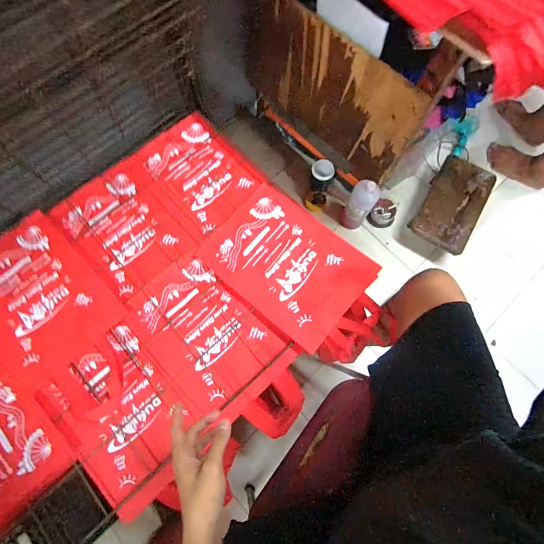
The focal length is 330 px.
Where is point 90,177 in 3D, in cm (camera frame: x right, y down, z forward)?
(-46.9, -24.4, 85.6)

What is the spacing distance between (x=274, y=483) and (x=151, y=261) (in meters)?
0.548

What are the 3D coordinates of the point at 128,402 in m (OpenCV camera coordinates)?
(-0.307, 0.280, 0.705)

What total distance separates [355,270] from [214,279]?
328mm

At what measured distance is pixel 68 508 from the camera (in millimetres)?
897

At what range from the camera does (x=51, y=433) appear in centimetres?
69.5

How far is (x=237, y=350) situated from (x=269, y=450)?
1.460 ft

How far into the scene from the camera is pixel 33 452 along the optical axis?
68.0 centimetres

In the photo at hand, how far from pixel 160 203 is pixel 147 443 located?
562mm

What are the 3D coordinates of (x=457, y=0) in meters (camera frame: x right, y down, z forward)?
(0.224, -0.329, 0.399)

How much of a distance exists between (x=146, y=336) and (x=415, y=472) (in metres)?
0.587

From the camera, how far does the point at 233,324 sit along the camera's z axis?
2.456 ft

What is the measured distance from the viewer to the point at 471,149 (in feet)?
4.589

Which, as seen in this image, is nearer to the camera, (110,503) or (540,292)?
(110,503)

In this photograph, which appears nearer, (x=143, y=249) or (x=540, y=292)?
(x=143, y=249)

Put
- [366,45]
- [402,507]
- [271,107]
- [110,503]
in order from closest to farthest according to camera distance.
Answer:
[402,507], [110,503], [366,45], [271,107]

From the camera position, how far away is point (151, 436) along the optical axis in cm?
70.4

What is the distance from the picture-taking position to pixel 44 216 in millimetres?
823

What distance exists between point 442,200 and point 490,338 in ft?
1.640

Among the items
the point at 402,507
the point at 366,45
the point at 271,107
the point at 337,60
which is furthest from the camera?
the point at 271,107

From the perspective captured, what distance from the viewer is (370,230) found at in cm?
120.3

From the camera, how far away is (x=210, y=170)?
871 millimetres

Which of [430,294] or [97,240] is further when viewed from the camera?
[97,240]
